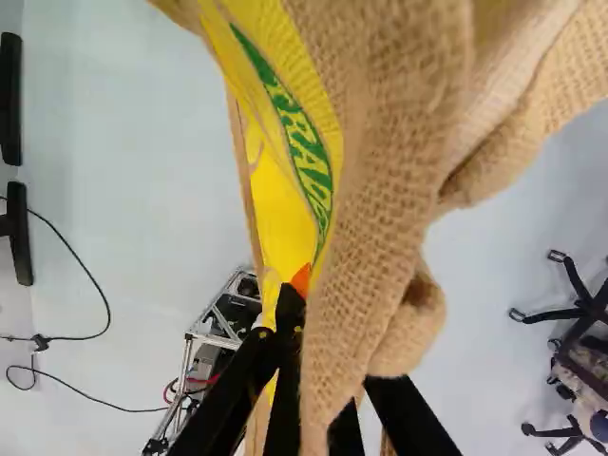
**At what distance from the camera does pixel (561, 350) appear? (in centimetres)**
126.3 centimetres

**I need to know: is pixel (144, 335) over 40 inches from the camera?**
yes

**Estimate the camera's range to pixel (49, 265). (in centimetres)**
121.6 centimetres

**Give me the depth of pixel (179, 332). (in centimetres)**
130.9 centimetres

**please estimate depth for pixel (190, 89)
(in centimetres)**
97.2 centimetres

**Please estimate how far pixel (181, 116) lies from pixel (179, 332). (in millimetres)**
1140 millimetres

